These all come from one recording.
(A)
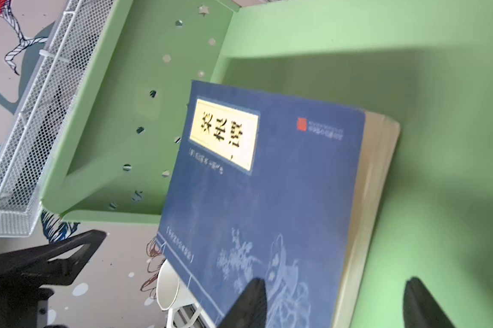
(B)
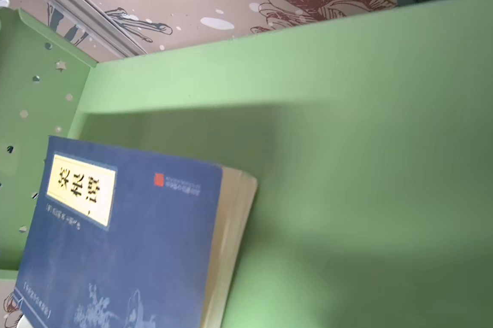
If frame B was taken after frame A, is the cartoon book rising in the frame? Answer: no
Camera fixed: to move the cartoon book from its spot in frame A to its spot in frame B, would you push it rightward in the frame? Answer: no
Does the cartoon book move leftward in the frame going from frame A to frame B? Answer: yes
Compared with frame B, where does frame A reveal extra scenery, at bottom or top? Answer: bottom
